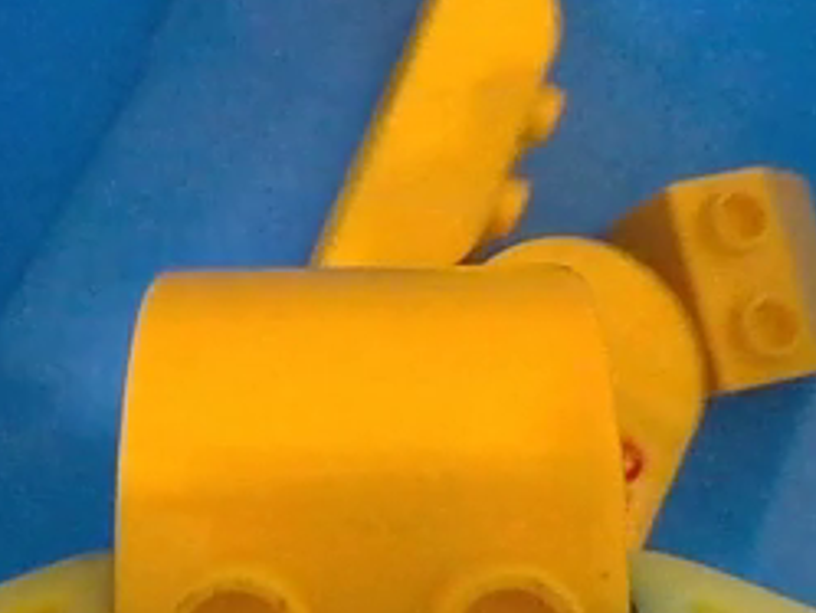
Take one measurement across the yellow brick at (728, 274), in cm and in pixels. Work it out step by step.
Physical span ~ 3.2 cm
Opposite edges: (696, 177), (765, 386)
Apparent span = sqrt((765 - 696)**2 + (386 - 177)**2) = 220 px
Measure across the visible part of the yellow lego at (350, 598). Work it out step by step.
Physical span ~ 3.1 cm
Opposite edges: (116, 598), (627, 598)
Apparent span = 627 - 116 = 511 px
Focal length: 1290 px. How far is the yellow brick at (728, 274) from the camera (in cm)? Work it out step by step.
Distance from the camera = focal length * physical span / apparent span = 1290 * 3.2 / 220 = 18.8 cm
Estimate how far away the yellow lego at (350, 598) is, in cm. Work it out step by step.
Distance from the camera = focal length * physical span / apparent span = 1290 * 3.1 / 511 = 7.8 cm
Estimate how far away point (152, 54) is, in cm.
21.2
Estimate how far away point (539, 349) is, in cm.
8.1
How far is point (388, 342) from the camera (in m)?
0.08
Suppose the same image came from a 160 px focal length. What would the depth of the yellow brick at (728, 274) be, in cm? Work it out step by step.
Distance from the camera = focal length * physical span / apparent span = 160 * 3.2 / 220 = 2.3 cm
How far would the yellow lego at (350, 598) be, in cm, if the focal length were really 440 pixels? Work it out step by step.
Distance from the camera = focal length * physical span / apparent span = 440 * 3.1 / 511 = 2.7 cm
